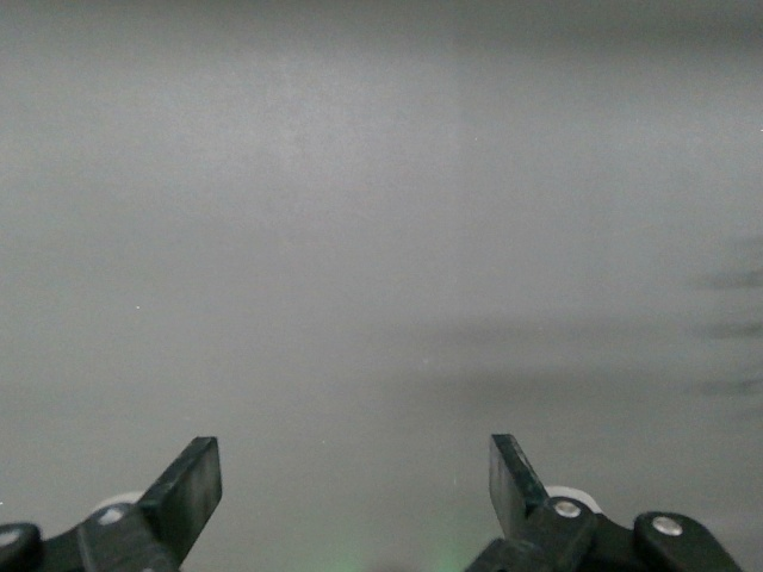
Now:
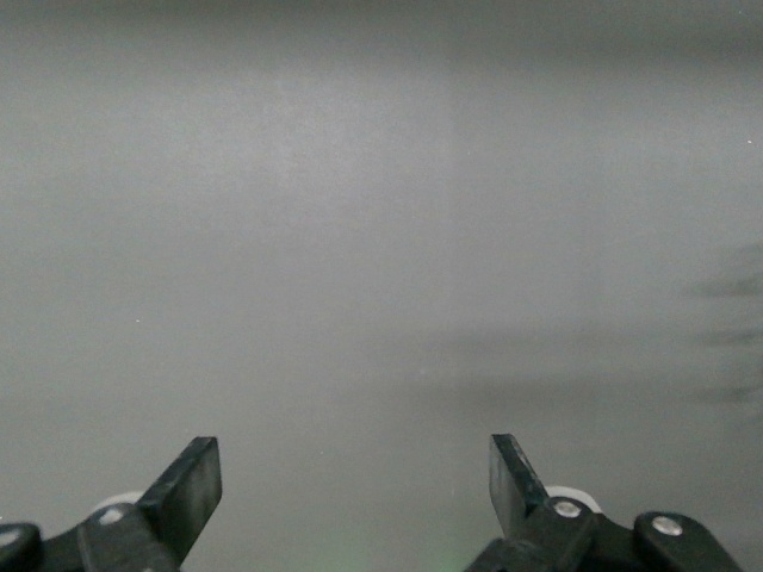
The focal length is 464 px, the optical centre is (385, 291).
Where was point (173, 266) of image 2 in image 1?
[174, 252]
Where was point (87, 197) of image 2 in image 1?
[86, 180]
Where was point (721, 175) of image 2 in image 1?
[732, 165]
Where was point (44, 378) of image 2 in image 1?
[43, 364]
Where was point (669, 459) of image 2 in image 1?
[672, 451]
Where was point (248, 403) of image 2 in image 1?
[249, 391]
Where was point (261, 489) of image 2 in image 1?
[262, 477]
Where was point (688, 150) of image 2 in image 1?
[699, 139]
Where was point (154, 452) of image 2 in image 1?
[154, 439]
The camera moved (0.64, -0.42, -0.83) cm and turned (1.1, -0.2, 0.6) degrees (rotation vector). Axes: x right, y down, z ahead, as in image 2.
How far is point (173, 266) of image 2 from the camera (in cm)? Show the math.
Same point in image 1: (174, 252)
Lens distortion: small
Corrected for the turn = (174, 252) rotated by (-1.1, 0.2, -0.6) degrees = (176, 263)
Parallax in x = 176 - 173 = 3 px, too small to triangulate
Depth by eye ≈ 61.8 cm
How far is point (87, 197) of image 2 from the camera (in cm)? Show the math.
Same point in image 1: (86, 180)
Lens distortion: small
Corrected for the turn = (86, 180) rotated by (-1.1, 0.2, -0.6) degrees = (88, 193)
Parallax in y = 193 - 197 = -4 px, too small to triangulate
Depth by eye ≈ 60.5 cm
